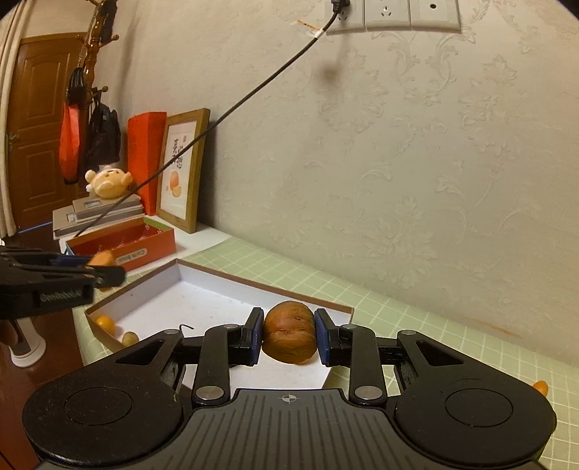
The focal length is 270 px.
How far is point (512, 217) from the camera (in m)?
0.314
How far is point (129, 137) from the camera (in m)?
0.867
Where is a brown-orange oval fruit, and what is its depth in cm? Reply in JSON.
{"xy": [289, 331], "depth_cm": 11.7}
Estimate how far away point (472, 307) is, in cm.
39.3
